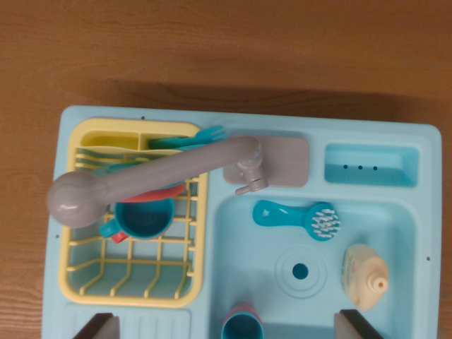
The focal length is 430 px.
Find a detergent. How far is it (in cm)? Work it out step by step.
Position in the image: (364, 277)
Edge pixels: (365, 244), (365, 311)
Span in the image = 311 − 244 = 67 px
Real span ≈ 6.8 cm
Depth = focal length × real span / span in the image = 430 × 6.8 / 67 = 43.6 cm
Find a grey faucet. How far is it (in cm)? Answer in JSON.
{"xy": [152, 176], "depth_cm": 25.8}
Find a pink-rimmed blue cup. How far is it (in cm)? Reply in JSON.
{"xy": [243, 323], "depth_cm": 46.7}
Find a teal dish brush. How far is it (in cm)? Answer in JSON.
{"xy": [296, 217], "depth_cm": 48.1}
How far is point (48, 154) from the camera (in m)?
0.54
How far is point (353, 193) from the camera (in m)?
0.43
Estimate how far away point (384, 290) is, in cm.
38.9
